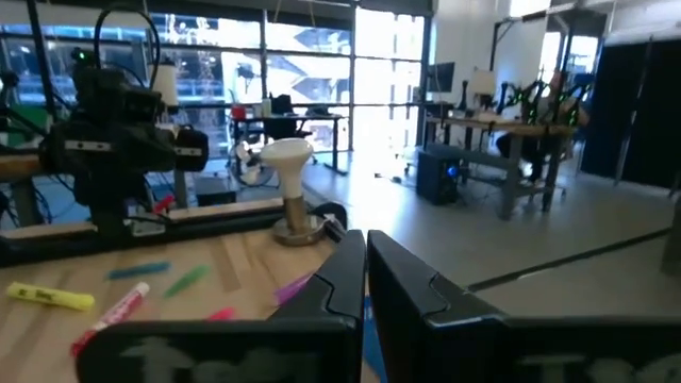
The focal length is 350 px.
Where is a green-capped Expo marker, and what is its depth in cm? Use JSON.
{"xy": [199, 270], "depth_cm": 51.6}
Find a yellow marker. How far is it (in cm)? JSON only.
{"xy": [75, 301], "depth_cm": 42.5}
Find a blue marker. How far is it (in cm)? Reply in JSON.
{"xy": [152, 267], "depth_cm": 52.9}
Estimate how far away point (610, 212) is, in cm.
324.7
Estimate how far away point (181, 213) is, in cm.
74.0
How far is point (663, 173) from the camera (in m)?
3.62
